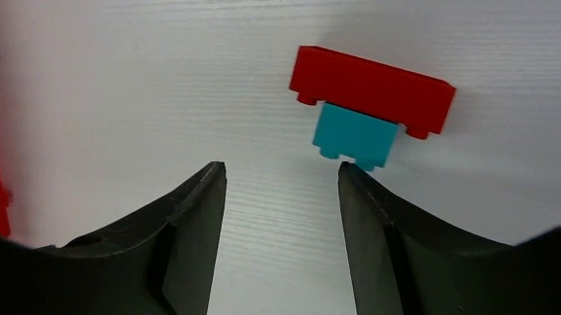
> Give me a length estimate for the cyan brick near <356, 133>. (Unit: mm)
About 32 millimetres.
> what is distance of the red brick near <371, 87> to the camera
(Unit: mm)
About 155 millimetres.
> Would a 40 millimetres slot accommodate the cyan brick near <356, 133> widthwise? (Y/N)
Y.
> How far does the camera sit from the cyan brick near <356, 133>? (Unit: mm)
About 159 millimetres.
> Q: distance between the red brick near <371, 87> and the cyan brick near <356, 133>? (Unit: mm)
About 20 millimetres.
